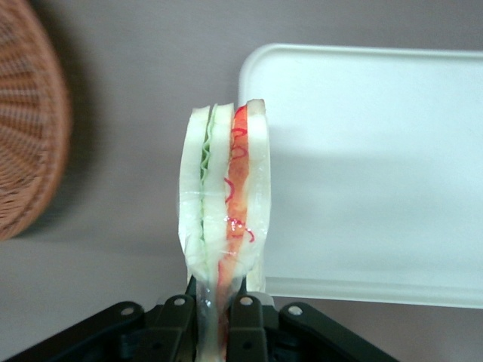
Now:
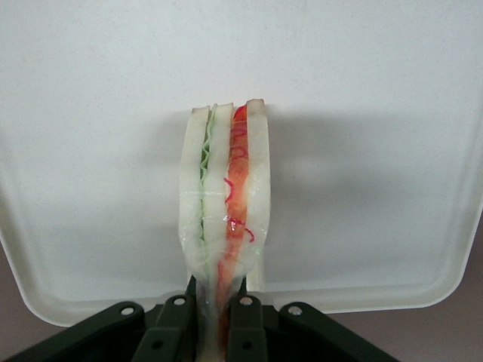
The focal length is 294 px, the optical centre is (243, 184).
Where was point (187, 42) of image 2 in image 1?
[402, 96]
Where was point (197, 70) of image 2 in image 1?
[403, 114]
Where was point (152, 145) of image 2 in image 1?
[357, 163]
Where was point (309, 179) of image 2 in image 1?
[465, 198]
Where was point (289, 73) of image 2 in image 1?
[468, 121]
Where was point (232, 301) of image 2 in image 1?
on the gripper
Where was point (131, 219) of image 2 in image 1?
[325, 215]
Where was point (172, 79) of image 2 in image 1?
[384, 119]
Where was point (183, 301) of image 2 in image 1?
on the gripper
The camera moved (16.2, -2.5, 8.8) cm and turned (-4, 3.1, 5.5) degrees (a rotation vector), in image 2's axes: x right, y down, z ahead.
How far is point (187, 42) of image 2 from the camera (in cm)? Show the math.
In image 1: (402, 96)
Lens distortion: small
With the camera's turn undone = (402, 96) rotated by (4, -3.1, -5.5) degrees = (376, 62)
Parallax in x = 376 - 187 = 189 px
Pixels from centre = 376 - 243 = 133 px
Depth = (focal length * move right - pixels from centre * move ahead) / parallax = (294 * 16.2 - 133 * 8.8) / 189 = (4762.8 - 1170.4) / 189 = 3592.4 / 189 = 19.0 cm
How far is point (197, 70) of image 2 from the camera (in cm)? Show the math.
In image 1: (403, 114)
Lens distortion: small
With the camera's turn undone = (403, 114) rotated by (4, -3.1, -5.5) degrees = (378, 80)
Parallax in x = 378 - 197 = 181 px
Pixels from centre = 378 - 243 = 135 px
Depth = (focal length * move right - pixels from centre * move ahead) / parallax = (294 * 16.2 - 135 * 8.8) / 181 = (4762.8 - 1188) / 181 = 3574.8 / 181 = 19.8 cm
